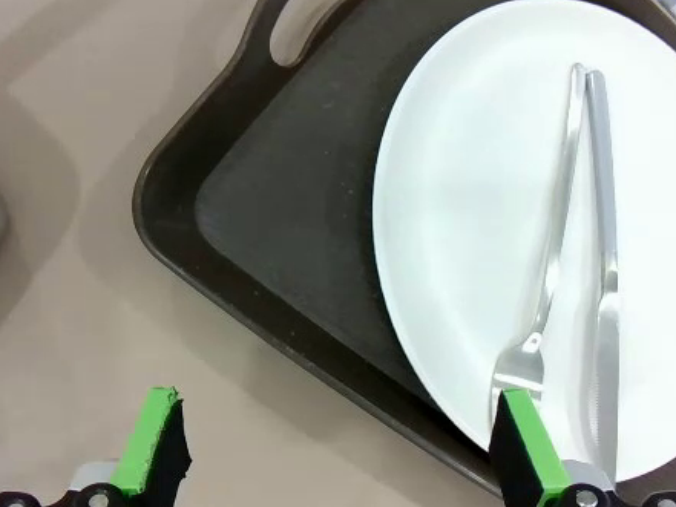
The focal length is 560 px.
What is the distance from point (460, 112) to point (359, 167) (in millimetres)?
57

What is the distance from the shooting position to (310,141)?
9.87 inches

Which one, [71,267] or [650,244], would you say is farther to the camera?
[650,244]

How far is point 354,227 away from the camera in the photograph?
9.86 inches

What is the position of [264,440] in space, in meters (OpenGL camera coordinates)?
(-0.033, -0.082, -0.234)

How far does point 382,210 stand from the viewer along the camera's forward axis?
0.234 metres

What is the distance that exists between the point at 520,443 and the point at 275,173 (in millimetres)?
169

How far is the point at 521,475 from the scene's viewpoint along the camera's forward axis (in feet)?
0.355

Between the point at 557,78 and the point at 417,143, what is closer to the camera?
the point at 417,143

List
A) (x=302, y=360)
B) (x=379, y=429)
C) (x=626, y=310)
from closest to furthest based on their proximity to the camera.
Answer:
(x=302, y=360) → (x=379, y=429) → (x=626, y=310)

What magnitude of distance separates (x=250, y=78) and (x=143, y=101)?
0.052m

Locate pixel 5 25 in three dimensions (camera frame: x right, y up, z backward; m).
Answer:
(-0.171, 0.115, -0.231)

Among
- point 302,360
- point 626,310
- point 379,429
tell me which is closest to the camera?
point 302,360

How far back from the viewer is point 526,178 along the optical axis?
0.865 ft

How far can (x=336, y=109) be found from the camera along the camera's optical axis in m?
0.254

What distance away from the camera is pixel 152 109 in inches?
9.46

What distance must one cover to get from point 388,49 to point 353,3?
31mm

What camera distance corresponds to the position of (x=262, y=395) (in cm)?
23.6

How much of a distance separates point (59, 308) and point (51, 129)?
8.3 centimetres

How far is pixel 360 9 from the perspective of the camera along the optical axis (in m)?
0.262

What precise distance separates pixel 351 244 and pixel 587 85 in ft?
0.536

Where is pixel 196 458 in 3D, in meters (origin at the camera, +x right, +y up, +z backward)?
(-0.062, -0.090, -0.228)
